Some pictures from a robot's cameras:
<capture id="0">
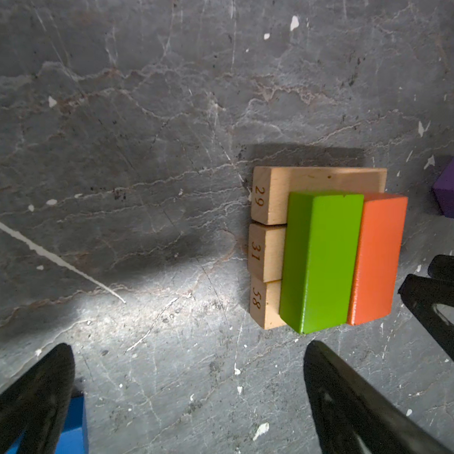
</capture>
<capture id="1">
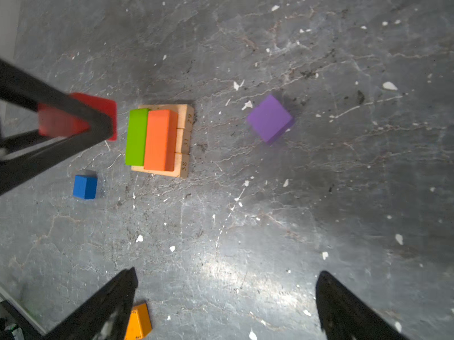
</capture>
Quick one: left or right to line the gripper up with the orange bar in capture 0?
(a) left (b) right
(b)
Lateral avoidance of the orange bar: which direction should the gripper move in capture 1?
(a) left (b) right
(b)
